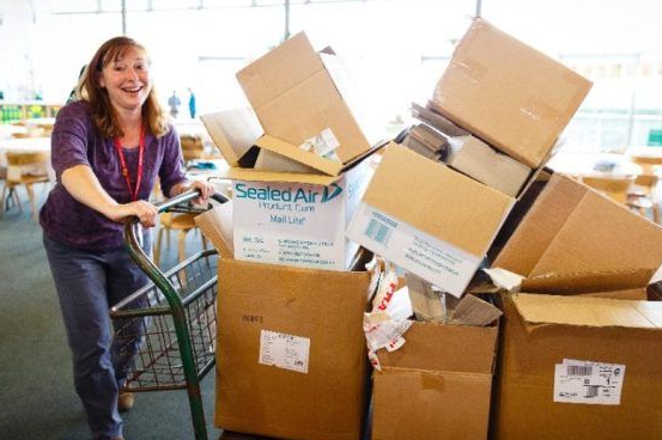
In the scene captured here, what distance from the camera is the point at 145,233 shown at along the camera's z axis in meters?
1.94

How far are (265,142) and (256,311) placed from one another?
0.48 metres

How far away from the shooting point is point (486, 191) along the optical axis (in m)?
1.22

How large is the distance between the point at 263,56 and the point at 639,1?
26.5 feet

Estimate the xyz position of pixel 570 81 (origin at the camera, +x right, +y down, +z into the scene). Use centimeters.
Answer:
(56, -33, 122)

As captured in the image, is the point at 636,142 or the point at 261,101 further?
the point at 636,142

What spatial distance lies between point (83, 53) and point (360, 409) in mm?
13299

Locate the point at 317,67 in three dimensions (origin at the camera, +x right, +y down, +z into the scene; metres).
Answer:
(-0.03, -0.40, 1.38)

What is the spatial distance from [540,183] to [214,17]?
426 inches

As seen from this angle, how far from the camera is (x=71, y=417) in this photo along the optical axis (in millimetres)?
2202

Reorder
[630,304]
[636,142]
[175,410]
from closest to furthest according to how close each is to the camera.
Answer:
1. [630,304]
2. [175,410]
3. [636,142]

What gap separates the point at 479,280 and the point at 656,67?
8.38 metres

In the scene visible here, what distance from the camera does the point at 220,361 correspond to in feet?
5.19

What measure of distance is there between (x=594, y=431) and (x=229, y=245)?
1104 millimetres

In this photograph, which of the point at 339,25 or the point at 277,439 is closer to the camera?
the point at 277,439

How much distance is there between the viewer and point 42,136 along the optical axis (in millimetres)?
6829

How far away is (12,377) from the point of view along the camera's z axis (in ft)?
8.20

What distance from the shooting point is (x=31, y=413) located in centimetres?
224

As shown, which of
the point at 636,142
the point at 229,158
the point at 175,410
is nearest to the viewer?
the point at 229,158

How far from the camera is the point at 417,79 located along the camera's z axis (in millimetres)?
2377

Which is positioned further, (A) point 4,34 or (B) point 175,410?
(A) point 4,34

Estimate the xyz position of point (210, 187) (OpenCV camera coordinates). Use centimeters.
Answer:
(-39, -11, 173)

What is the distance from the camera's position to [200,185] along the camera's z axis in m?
1.70
